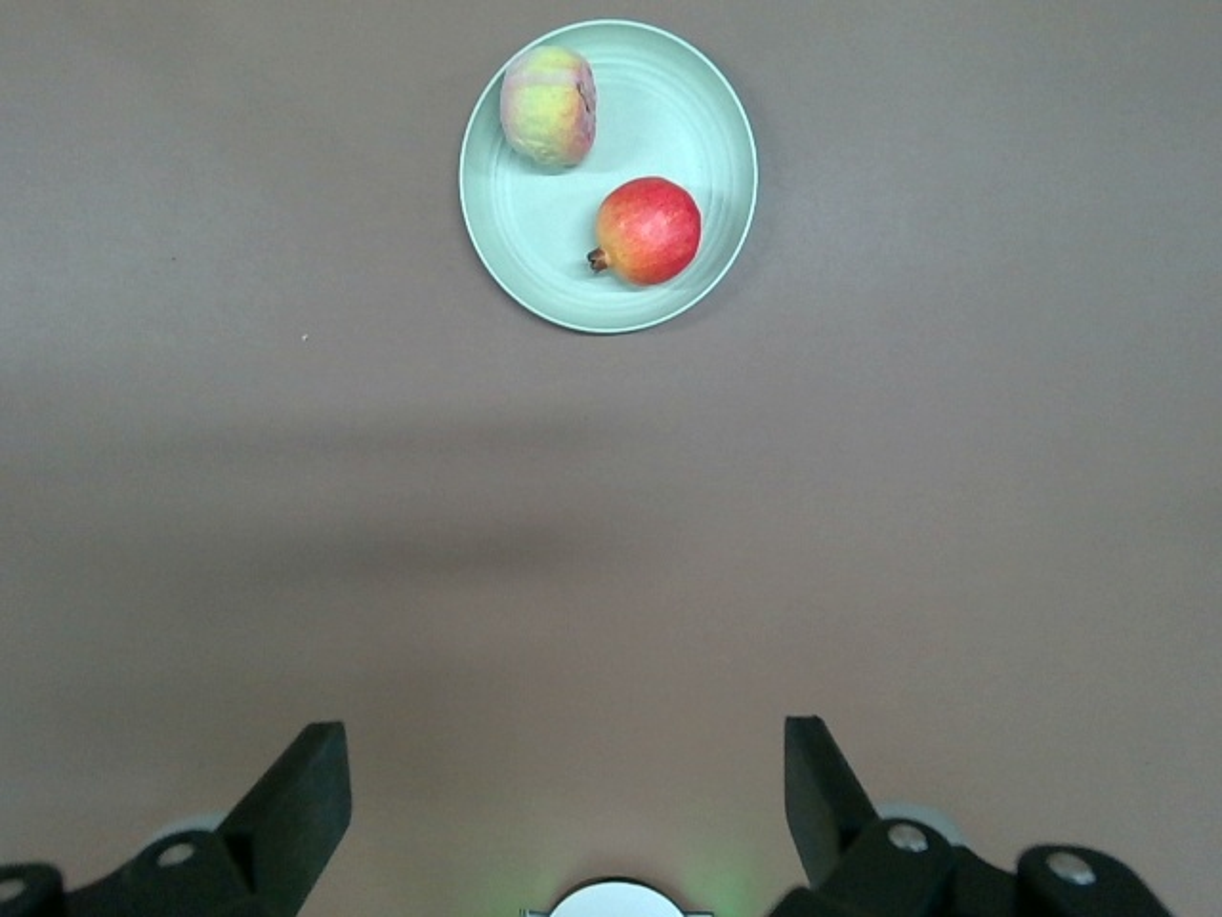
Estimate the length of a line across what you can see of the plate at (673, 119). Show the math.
Physical size ≈ 22.5 cm
Edge pixels: (461, 176), (757, 176)
Size in the image = 757 − 461 = 296 px
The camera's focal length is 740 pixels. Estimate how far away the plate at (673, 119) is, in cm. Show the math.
Distance = focal length × physical size ÷ size in the image = 740 × 22.5 ÷ 296 = 56.2 cm
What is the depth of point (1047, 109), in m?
0.555
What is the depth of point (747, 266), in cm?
58.6
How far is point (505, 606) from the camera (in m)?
0.648
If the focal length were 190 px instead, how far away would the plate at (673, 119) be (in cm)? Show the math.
Distance = focal length × physical size ÷ size in the image = 190 × 22.5 ÷ 296 = 14.4 cm
